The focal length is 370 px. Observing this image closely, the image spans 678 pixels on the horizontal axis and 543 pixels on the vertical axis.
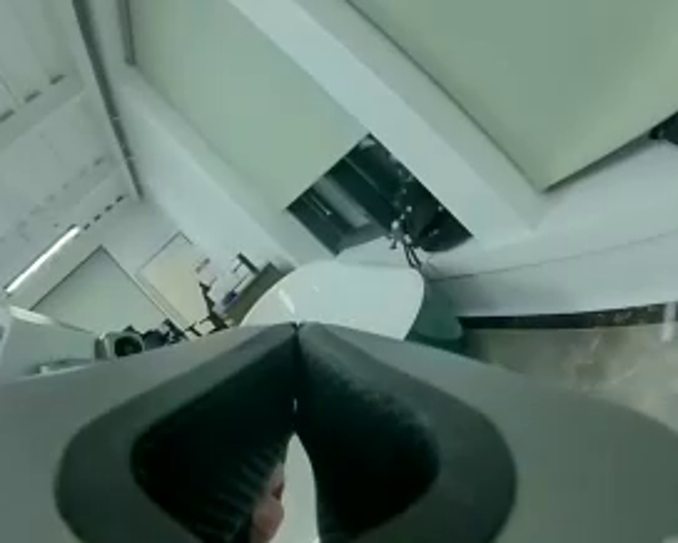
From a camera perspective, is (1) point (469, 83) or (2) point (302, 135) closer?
(1) point (469, 83)

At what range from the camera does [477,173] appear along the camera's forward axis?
903mm

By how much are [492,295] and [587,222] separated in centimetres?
52.5

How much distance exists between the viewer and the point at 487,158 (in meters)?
0.915

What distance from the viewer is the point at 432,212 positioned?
3.883 feet

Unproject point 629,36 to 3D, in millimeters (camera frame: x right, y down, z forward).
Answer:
(580, -400, 530)

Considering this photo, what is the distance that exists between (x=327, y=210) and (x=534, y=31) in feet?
6.125

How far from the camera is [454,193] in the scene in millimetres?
1012

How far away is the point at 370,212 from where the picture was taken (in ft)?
5.885

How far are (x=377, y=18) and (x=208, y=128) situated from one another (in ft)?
5.340

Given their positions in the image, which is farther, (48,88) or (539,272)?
(48,88)

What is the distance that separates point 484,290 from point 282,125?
43.24 inches

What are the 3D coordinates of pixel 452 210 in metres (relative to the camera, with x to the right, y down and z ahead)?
(0.334, -0.167, 1.081)

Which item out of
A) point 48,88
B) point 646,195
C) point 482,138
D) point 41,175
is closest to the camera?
point 646,195

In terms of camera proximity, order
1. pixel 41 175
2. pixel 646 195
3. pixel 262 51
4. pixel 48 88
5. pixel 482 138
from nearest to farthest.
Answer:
pixel 646 195, pixel 482 138, pixel 262 51, pixel 48 88, pixel 41 175

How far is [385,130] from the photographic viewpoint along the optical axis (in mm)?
972

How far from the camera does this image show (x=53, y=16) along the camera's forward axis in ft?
4.980

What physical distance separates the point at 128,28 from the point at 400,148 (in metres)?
2.035

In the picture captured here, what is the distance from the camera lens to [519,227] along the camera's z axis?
97.0cm

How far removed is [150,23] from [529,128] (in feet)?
6.570

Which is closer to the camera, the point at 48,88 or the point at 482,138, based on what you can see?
the point at 482,138

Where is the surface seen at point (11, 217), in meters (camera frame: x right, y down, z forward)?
(-3.366, -0.309, 3.101)

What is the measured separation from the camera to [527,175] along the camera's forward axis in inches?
37.24
